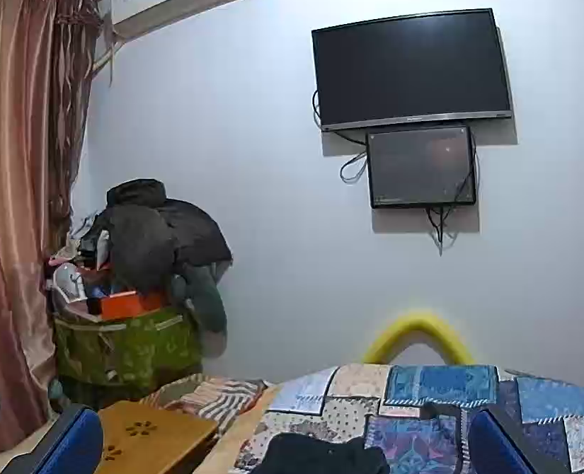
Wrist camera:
Q: What is the true 3D distance from the spot at pixel (x=106, y=69) to the spot at pixel (x=545, y=187) in m?
A: ~2.23 meters.
Q: Compute the depth of the spot at pixel (x=345, y=237) in camera coordinates. In m, please.
A: ~1.76 meters.
Q: what is distance between the spot at pixel (x=345, y=237) and the spot at pixel (x=206, y=111)
In m, please.
A: ~0.86 meters.
Q: Does the spot at pixel (x=206, y=111) sit beyond the 3.8 meters mark from the camera?
A: No.
Q: Say which is more distant from the camera: the spot at pixel (x=352, y=347) or the spot at pixel (x=106, y=69).
A: The spot at pixel (x=106, y=69).
Q: What's the camera depth reading for the spot at pixel (x=545, y=187) in m?
A: ~1.44 meters.
Q: Which is the closer of the two, the spot at pixel (x=235, y=326) or the spot at pixel (x=352, y=18)?
A: The spot at pixel (x=352, y=18).
